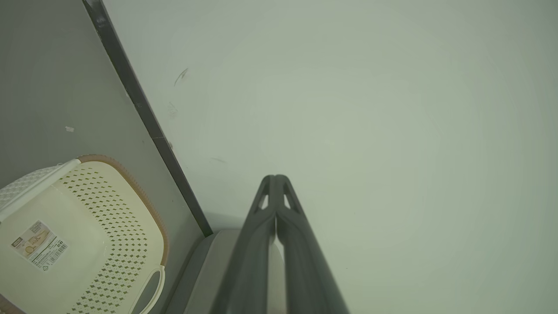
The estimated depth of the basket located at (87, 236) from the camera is 42cm.
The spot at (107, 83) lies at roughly 50cm from the camera.
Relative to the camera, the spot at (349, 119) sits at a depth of 54cm.
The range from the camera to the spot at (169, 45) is 49cm.
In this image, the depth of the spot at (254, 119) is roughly 57cm.
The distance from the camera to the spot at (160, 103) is 58cm.
